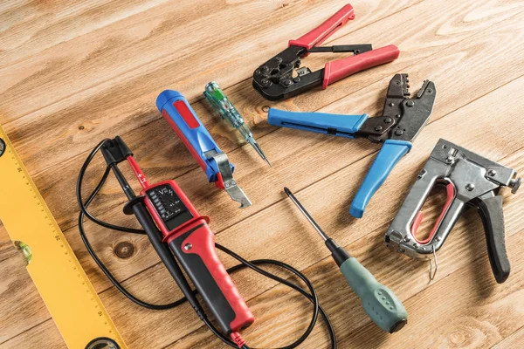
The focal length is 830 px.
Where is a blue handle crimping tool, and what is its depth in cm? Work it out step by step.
Location: (372, 128)
Edges: (269, 123), (428, 118)
Size in the image = √((428 − 269)² + (123 − 118)²) = 159 px
Actual size ≈ 21.5 cm
Depth = focal length × actual size / size in the image = 830 × 21.5 / 159 = 112.2 cm
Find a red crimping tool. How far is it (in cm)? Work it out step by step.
Location: (307, 44)
Edges: (253, 84), (395, 45)
Size in the image = √((395 − 253)² + (84 − 45)²) = 147 px
Actual size ≈ 20.9 cm
Depth = focal length × actual size / size in the image = 830 × 20.9 / 147 = 118.0 cm
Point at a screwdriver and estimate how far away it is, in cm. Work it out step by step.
Location: (362, 283)
Edges: (284, 187), (401, 328)
Size in the image = √((401 − 284)² + (328 − 187)²) = 183 px
Actual size ≈ 21.1 cm
Depth = focal length × actual size / size in the image = 830 × 21.1 / 183 = 95.7 cm
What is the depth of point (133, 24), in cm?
126.4
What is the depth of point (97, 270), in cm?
103.2
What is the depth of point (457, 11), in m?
1.287
